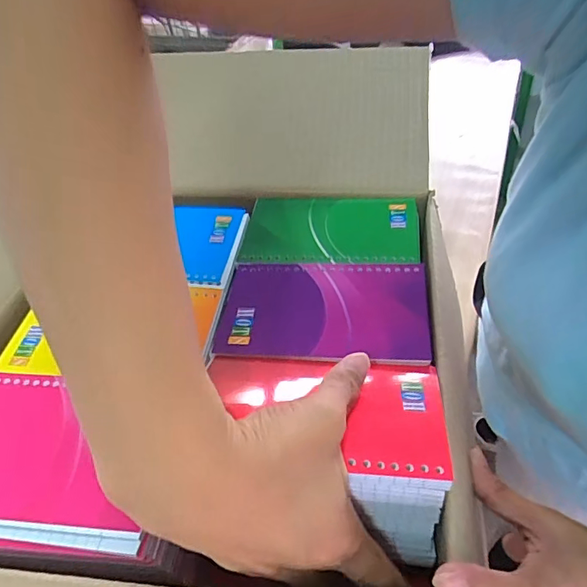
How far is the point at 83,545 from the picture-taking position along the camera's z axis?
22.6cm

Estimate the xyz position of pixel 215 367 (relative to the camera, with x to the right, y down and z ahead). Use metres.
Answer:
(-0.046, 0.043, 0.281)

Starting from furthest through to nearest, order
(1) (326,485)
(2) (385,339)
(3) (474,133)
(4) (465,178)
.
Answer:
(3) (474,133)
(4) (465,178)
(2) (385,339)
(1) (326,485)

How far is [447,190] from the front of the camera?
85.8 cm

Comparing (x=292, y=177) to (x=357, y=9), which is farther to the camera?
(x=292, y=177)

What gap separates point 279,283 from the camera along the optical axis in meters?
0.32

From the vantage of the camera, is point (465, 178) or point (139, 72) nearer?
point (139, 72)

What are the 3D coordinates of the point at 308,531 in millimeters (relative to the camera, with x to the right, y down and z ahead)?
(6, 93, 187)

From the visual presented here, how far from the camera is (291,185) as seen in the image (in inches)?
15.57

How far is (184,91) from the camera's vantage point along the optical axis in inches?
14.10

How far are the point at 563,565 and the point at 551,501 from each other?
0.41 metres

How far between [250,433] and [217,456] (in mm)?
15

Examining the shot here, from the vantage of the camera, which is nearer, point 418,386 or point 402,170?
point 418,386

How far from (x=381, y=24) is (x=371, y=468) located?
18.0cm

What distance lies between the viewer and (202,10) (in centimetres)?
16.7

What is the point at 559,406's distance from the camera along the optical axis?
256 mm

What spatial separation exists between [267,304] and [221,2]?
0.599ft

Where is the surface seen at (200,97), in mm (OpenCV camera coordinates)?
(-72, -152, 365)

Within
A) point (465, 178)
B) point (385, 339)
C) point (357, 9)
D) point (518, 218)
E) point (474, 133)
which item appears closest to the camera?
point (357, 9)

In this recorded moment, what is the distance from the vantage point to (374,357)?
26.9 centimetres

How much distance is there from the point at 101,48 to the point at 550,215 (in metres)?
0.20

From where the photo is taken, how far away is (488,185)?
864mm

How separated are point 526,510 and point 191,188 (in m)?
0.34
